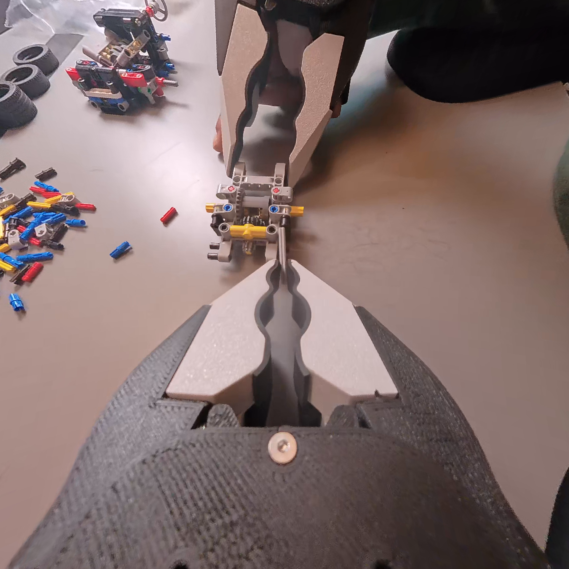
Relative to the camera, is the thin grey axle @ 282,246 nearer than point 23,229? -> Yes
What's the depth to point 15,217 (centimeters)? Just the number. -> 19.7
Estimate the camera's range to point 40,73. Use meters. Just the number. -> 0.271
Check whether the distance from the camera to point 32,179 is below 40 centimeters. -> Yes
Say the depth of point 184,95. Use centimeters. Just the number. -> 26.2
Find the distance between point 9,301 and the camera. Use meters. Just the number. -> 0.174
